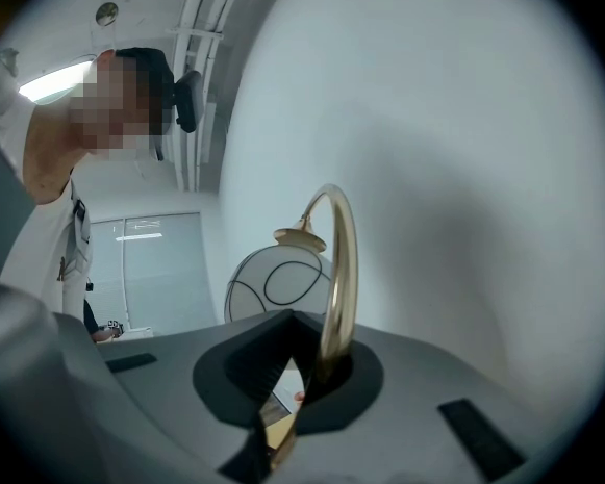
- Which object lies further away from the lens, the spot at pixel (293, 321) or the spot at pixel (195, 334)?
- The spot at pixel (293, 321)
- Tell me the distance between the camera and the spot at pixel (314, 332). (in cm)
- Roughly 8 cm
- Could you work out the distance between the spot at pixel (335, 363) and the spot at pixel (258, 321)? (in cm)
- Roughly 5 cm
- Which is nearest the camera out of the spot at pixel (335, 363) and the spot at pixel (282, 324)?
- The spot at pixel (335, 363)
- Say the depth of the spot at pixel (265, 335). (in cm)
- Roughly 7 cm
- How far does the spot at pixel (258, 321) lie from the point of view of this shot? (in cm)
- Roughly 8 cm
